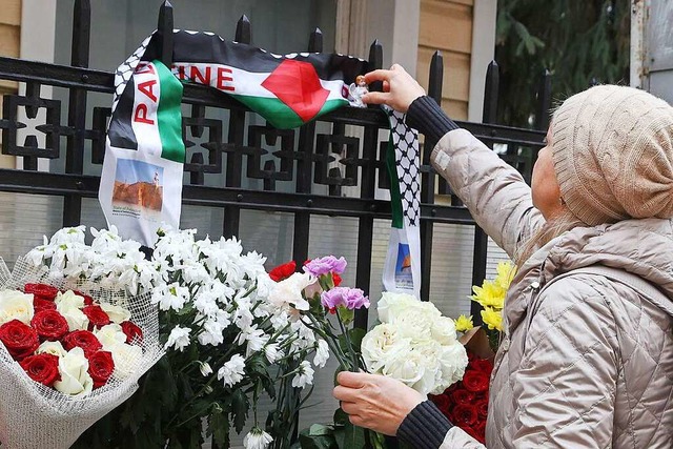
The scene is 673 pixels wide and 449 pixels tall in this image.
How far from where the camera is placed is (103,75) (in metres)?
2.50

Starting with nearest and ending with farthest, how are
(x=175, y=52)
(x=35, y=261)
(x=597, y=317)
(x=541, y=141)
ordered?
1. (x=597, y=317)
2. (x=35, y=261)
3. (x=175, y=52)
4. (x=541, y=141)

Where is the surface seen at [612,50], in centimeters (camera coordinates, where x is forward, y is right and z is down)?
(985, 278, -175)

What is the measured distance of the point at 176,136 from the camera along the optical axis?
2.53m

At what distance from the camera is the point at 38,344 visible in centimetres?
202

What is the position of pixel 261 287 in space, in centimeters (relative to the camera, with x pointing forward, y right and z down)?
(237, -18, 15)

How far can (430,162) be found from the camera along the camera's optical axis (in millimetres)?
3018

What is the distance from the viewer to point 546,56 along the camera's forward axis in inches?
403

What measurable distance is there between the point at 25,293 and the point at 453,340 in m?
1.14

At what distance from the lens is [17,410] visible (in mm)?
1963

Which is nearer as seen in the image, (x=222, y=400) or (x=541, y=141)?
(x=222, y=400)

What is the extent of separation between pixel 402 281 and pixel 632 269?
1221 mm

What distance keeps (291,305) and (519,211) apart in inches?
29.1

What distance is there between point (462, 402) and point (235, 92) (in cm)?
107

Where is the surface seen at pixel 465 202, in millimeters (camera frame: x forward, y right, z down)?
(2918, 385, -66)

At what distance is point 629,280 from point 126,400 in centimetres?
112

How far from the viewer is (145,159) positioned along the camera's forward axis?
2.46 metres

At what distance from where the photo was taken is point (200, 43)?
2.62 meters

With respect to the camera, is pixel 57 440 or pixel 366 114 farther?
pixel 366 114

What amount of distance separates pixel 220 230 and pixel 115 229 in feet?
2.01

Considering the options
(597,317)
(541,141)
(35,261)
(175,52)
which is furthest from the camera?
(541,141)

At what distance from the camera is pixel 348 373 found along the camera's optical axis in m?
2.22

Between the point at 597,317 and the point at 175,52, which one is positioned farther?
the point at 175,52
